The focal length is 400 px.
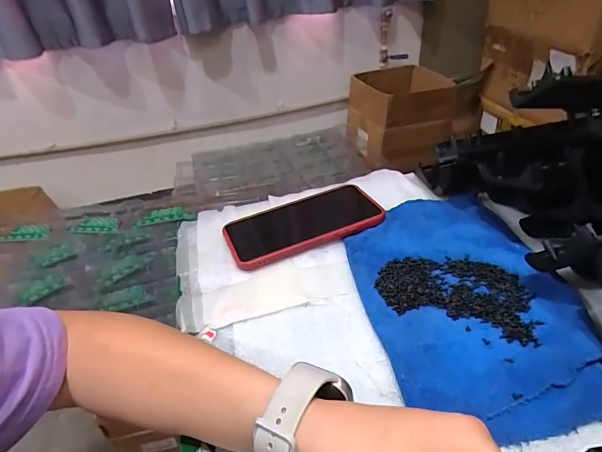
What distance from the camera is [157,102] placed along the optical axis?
5.003 feet

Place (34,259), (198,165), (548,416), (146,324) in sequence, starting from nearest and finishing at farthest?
(548,416) < (146,324) < (34,259) < (198,165)

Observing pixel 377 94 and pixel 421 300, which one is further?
pixel 377 94

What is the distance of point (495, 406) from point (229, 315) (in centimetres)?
21.3

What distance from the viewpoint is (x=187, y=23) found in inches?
56.46

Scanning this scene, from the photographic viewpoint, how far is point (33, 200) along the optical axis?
1467 millimetres

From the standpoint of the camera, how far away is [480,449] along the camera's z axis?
0.174m

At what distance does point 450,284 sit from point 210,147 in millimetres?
1495

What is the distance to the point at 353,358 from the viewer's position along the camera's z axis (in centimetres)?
30.8

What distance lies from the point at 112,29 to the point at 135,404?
1386 millimetres

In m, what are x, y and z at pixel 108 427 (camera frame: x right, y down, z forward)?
(-0.405, 0.425, 0.848)

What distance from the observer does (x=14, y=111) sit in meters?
1.394

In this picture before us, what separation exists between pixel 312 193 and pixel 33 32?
1.328m

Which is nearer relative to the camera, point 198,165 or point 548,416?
point 548,416

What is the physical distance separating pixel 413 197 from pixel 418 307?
0.155m

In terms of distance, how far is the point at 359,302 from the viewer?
350 mm

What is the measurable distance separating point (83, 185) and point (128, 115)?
0.329m

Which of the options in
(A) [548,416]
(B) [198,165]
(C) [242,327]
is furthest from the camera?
(B) [198,165]

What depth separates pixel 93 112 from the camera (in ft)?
4.837

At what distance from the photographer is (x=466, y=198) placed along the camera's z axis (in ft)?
1.453

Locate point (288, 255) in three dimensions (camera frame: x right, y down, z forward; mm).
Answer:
(-13, 29, 397)

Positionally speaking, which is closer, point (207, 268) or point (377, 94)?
point (207, 268)

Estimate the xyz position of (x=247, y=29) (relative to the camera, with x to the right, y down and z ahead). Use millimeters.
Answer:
(-192, -710, 1452)
